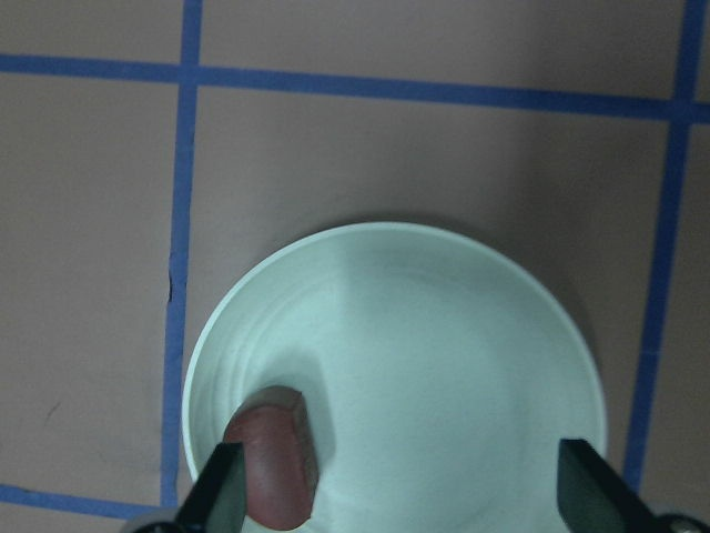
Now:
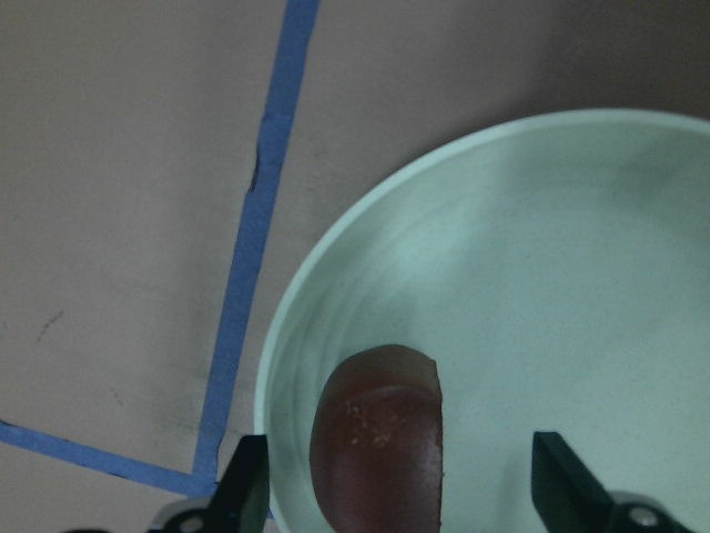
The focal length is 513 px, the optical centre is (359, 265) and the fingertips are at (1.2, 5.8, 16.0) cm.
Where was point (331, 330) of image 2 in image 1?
[232, 382]
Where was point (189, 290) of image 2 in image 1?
[139, 373]
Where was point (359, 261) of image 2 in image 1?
[240, 334]
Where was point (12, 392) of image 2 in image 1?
[30, 466]
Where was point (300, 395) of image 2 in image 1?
[218, 430]
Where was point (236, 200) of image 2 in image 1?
[161, 309]
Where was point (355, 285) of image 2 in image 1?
[242, 350]
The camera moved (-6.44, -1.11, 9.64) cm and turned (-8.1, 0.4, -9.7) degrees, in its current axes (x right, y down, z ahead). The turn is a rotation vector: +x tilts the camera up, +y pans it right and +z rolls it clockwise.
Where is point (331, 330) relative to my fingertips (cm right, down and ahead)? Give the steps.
Same point in image 1: (232, 382)
Lens distortion: small
Corrected for the turn = (232, 382) rotated by (8.1, -0.4, 9.7) degrees = (219, 285)
Disparity in x = 219 − 331 = -112 px
Pixels from centre = 219 − 359 = -140 px
Depth = (focal length × move right − pixels from centre × move ahead) ÷ disparity = (513 × (-6.44) − (-140) × 9.64) ÷ (-112) = (-3303.72 − (-1349.6)) ÷ (-112) = -1954.12 ÷ (-112) = 17.4 cm
Right of the camera = (x − centre x) × depth ÷ focal length = (331 − 359) × 17.4 ÷ 513 = -0.9 cm
Down from the camera = (y − centre y) × depth ÷ focal length = (330 − 265) × 17.4 ÷ 513 = 2.2 cm
From the fingertips = (right, down, depth) − fingertips = (-0.9, 2.2, 17.4) − (1.2, 5.8, 16.0) = (-2.1, -3.6, 1.4) cm
If I closed now, would that point be between the fingertips? no
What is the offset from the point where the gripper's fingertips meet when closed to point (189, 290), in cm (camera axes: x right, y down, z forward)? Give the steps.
Same point in image 1: (139, 373)
Lens distortion: small
Corrected for the turn = (139, 373) rotated by (8.1, -0.4, 9.7) degrees = (129, 261)
Disparity in x = 129 − 189 = -60 px
Pixels from centre = 129 − 359 = -230 px
Depth = (focal length × move right − pixels from centre × move ahead) ÷ disparity = (513 × (-6.44) − (-230) × 9.64) ÷ (-60) = (-3303.72 − (-2217.2)) ÷ (-60) = -1086.52 ÷ (-60) = 18.1 cm
Right of the camera = (x − centre x) × depth ÷ focal length = (189 − 359) × 18.1 ÷ 513 = -6.0 cm
Down from the camera = (y − centre y) × depth ÷ focal length = (290 − 265) × 18.1 ÷ 513 = 0.9 cm
From the fingertips = (right, down, depth) − fingertips = (-6.0, 0.9, 18.1) − (1.2, 5.8, 16.0) = (-7.2, -4.9, 2.1) cm
If I closed now, would that point be between the fingertips? no
